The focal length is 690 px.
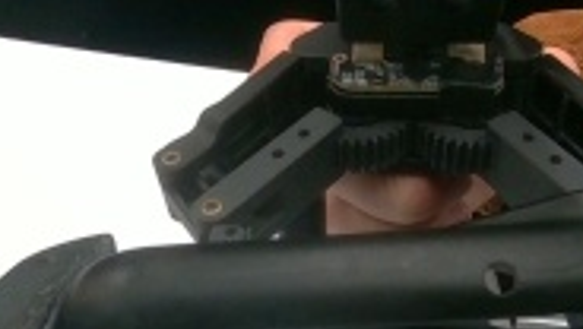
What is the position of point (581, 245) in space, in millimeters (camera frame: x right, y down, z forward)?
(32, 9, 73)

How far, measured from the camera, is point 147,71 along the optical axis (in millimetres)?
521

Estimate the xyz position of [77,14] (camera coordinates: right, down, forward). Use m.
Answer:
(-0.297, -0.208, 1.007)

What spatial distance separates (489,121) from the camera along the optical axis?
0.179 meters

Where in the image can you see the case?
(429, 321)

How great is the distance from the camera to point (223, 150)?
181mm

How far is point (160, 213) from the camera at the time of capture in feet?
1.198

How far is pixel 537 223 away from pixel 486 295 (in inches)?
0.41

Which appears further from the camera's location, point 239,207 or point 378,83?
point 378,83

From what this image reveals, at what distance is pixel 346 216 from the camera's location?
21.0 cm

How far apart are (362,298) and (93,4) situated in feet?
3.250

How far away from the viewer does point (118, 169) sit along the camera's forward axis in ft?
1.307

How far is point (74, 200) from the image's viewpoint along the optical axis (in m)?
0.363

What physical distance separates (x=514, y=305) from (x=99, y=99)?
0.430 metres

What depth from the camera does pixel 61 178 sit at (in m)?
0.381

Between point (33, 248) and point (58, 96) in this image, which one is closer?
point (33, 248)

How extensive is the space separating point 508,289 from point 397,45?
0.123 meters

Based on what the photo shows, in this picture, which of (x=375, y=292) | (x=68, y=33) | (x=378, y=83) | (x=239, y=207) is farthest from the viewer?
(x=68, y=33)
